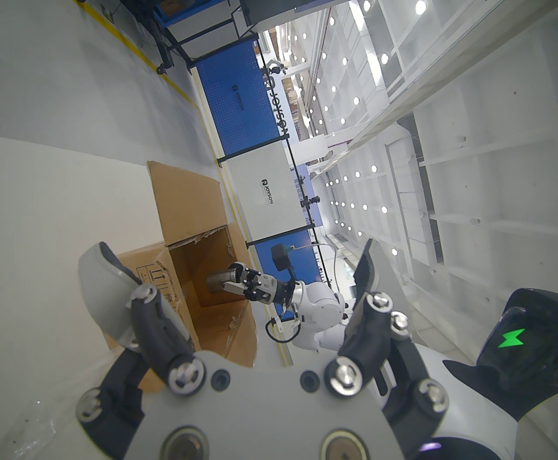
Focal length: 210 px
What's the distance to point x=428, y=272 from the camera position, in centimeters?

About 528.1 cm.

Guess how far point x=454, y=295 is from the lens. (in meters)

I'd estimate 4.624 m.

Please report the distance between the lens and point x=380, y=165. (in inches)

I'd say 223.7 in.

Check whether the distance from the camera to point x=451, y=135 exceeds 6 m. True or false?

false

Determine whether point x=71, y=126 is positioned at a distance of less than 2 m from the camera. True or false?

true

